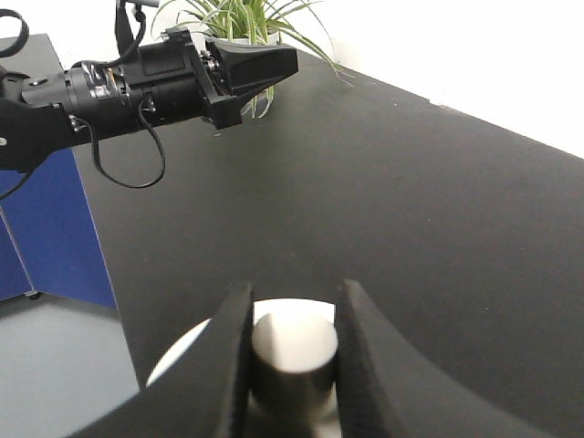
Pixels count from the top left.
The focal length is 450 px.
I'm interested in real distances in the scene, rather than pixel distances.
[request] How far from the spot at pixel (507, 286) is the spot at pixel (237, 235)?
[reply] 0.319m
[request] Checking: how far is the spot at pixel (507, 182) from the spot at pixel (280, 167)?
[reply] 0.357m
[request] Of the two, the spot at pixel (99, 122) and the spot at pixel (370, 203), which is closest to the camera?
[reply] the spot at pixel (99, 122)
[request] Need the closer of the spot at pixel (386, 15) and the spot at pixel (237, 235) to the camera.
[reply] the spot at pixel (237, 235)
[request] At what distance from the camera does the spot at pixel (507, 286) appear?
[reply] 0.496m
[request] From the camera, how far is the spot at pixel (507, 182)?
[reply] 0.707m
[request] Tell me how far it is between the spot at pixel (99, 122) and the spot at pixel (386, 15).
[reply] 0.932m
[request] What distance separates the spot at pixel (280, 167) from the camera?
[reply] 0.750m
